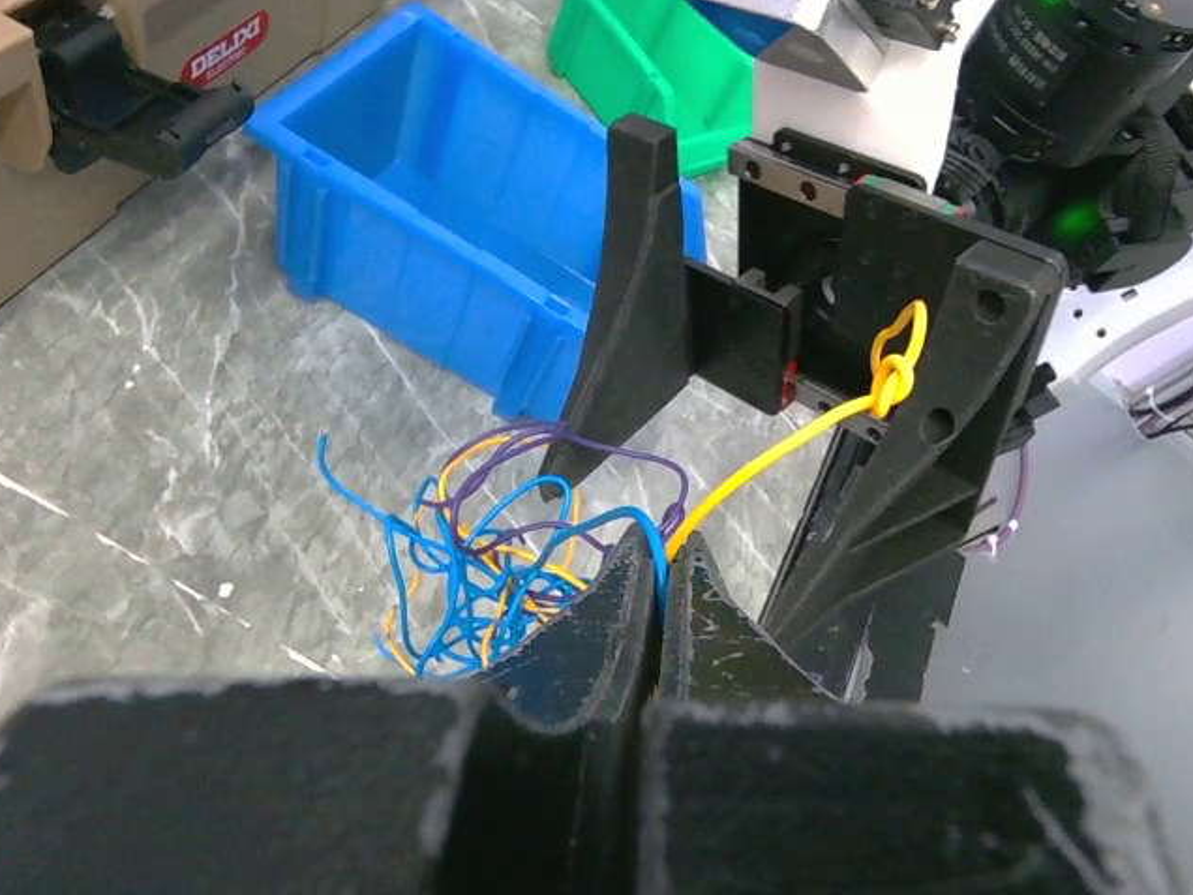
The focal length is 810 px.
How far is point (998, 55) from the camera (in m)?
0.239
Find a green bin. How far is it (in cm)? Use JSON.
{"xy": [644, 77], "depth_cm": 61.1}
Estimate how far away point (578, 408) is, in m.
0.249
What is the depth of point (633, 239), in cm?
23.9
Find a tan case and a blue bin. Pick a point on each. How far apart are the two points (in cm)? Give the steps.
Tan case: pixel (2, 214), depth ≈ 35.6 cm
Blue bin: pixel (439, 158), depth ≈ 54.3 cm
Offset in the image plane ≈ 16.2 cm
Depth offset = 54.3 − 35.6 = 18.7 cm
Straight-line distance = √(offset in the image plane² + depth offset²) = √(16.2² + 18.7²) = 24.7 cm
